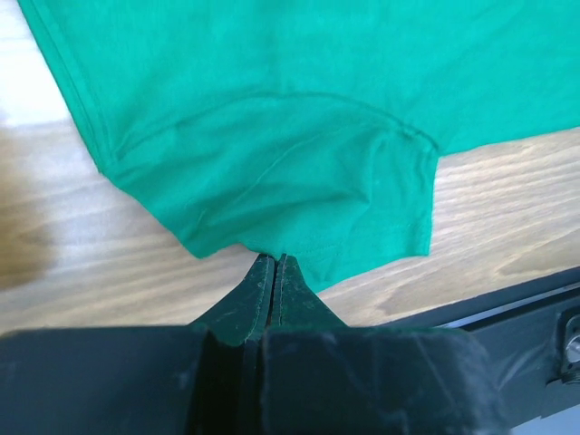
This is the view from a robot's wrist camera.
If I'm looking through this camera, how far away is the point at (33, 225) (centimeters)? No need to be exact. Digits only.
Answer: 18
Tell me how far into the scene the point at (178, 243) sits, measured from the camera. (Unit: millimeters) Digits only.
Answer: 200
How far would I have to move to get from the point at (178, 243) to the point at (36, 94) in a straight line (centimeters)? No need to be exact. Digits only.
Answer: 10
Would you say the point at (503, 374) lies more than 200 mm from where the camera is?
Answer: yes
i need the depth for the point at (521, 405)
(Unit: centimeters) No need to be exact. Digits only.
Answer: 33
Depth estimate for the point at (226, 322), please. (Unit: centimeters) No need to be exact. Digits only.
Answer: 8
